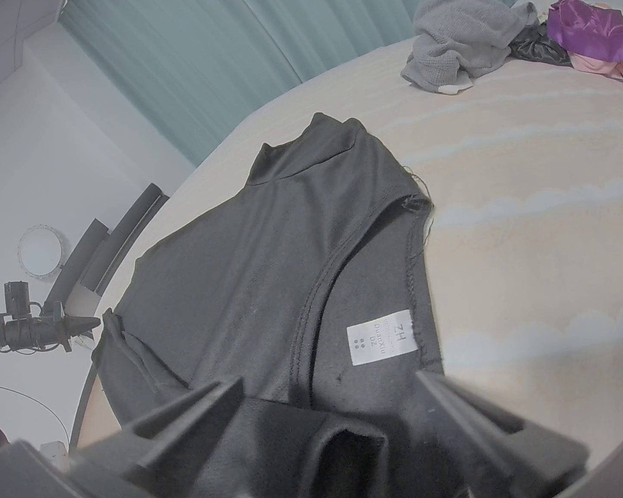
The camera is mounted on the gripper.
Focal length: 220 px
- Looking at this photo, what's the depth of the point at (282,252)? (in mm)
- 172mm.
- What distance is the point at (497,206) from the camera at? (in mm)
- 105mm.
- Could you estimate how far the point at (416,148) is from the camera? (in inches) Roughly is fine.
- 7in.
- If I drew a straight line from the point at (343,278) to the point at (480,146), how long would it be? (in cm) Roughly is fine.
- 15cm.
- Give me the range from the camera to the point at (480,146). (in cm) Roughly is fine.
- 14cm.
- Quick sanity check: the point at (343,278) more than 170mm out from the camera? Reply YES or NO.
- NO.
